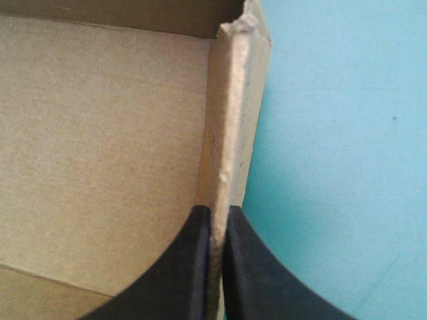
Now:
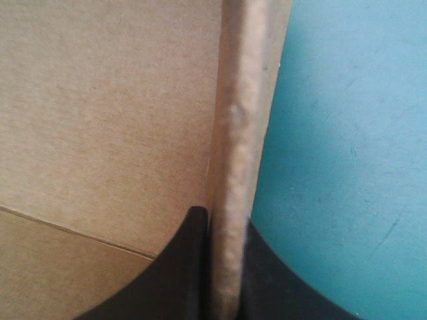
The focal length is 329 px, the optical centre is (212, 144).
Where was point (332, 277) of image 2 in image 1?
out of view
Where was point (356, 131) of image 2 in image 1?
hidden
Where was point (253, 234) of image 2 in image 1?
on the gripper
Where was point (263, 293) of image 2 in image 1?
on the gripper
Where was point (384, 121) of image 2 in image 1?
hidden
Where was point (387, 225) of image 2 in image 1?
out of view
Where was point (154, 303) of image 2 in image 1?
on the gripper
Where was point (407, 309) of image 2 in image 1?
out of view
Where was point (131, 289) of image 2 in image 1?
on the gripper
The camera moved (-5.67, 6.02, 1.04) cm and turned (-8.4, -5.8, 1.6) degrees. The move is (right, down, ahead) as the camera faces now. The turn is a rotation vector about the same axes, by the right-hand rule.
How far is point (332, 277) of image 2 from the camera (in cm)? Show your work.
Match in image 1: out of view, so can't triangulate
Depth ~ 22.0 cm
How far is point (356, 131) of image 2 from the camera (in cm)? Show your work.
Match in image 1: hidden, so can't triangulate
Depth ~ 20.9 cm
